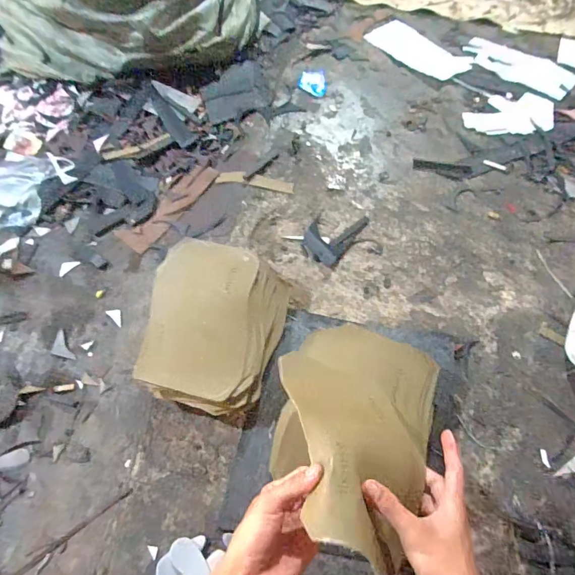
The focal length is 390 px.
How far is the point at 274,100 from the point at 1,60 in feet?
2.653

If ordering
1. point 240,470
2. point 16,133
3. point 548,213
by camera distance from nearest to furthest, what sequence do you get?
point 240,470 → point 548,213 → point 16,133

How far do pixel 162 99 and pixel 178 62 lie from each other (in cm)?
10.2

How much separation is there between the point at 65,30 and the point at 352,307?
3.345ft

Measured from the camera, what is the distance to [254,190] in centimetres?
81.4

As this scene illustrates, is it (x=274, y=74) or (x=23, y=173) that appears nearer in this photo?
(x=23, y=173)

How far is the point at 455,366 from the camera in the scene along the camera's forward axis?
2.099ft

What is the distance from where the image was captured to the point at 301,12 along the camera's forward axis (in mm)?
1153

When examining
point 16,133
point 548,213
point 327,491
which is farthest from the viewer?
point 16,133

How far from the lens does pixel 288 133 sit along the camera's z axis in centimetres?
90.8

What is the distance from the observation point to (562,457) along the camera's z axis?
1.839 feet

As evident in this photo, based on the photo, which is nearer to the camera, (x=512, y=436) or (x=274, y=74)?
(x=512, y=436)

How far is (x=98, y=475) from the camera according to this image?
59.5 cm

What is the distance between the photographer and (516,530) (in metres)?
0.526

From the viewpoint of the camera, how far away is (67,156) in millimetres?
921

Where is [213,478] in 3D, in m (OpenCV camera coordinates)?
(-0.108, 0.279, 0.570)

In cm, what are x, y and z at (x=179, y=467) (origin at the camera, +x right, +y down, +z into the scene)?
(-16.1, 26.8, 58.4)

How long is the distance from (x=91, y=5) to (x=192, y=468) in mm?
1035

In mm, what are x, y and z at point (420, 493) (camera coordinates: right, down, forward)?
(148, 228, 435)

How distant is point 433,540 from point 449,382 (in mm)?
314

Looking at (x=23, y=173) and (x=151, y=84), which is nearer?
(x=23, y=173)

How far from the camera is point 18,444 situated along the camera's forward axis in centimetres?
66.3

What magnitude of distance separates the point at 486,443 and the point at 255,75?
97.6 cm
